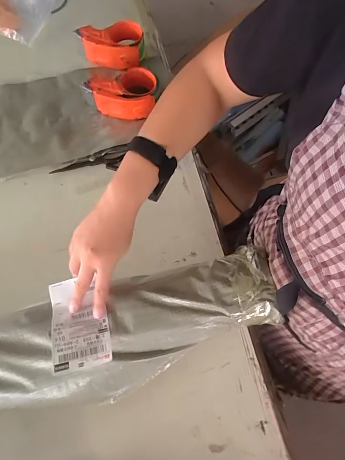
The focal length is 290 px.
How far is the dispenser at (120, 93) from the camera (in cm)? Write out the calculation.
Edges: (82, 87), (157, 87)
Real size ≈ 16.5 cm
Size in the image = 157 - 82 = 75 px
Depth = focal length * real size / size in the image = 290 * 16.5 / 75 = 63.8 cm
